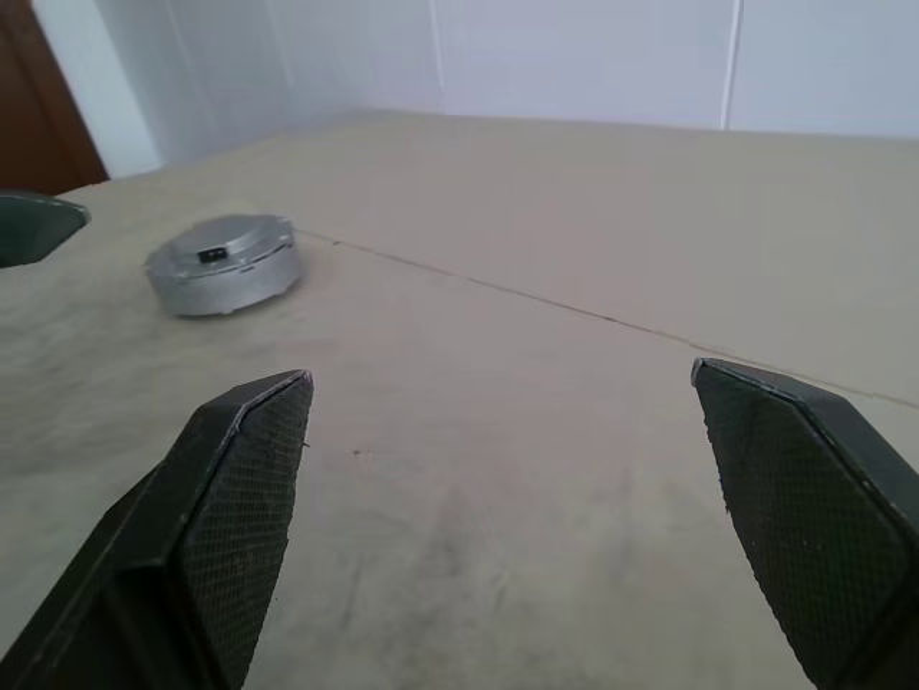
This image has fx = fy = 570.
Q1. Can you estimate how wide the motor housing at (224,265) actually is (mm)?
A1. 89 millimeters.

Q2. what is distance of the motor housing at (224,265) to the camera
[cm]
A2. 32.6 centimeters.

